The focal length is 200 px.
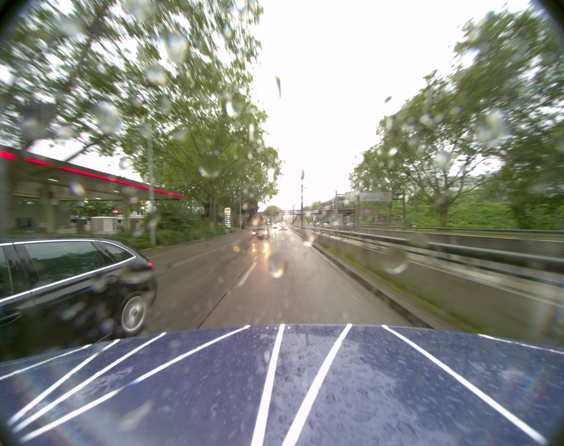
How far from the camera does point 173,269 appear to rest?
753cm

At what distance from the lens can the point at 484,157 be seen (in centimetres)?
2857

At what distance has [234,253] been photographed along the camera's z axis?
462 inches

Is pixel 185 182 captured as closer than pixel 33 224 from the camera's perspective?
No

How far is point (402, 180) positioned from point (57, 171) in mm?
50851

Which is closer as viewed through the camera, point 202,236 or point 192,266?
point 192,266

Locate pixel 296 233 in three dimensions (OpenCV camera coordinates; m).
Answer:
(1.87, 1.24, 28.81)

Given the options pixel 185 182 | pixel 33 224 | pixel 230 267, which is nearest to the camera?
pixel 230 267

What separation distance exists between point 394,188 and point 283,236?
2885 centimetres

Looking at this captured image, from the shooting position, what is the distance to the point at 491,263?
974 centimetres

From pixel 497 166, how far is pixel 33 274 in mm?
42770

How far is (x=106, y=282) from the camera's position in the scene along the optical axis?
253 centimetres

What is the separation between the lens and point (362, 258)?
19.4 ft

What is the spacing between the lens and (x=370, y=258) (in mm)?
5438

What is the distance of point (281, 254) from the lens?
34.7 ft

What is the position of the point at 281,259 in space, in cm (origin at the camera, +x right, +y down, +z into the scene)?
(-7, 160, 925)

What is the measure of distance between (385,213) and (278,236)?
1766 inches

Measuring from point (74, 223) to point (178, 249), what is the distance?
45.6 feet

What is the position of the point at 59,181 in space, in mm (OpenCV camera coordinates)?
(-16904, -3335, 14991)

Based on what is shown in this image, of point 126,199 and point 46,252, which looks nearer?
point 46,252

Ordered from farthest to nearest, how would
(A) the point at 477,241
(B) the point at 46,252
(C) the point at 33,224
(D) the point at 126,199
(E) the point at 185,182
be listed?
(E) the point at 185,182, (D) the point at 126,199, (C) the point at 33,224, (A) the point at 477,241, (B) the point at 46,252

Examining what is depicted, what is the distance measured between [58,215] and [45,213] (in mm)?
2317

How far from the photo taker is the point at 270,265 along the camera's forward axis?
795 centimetres
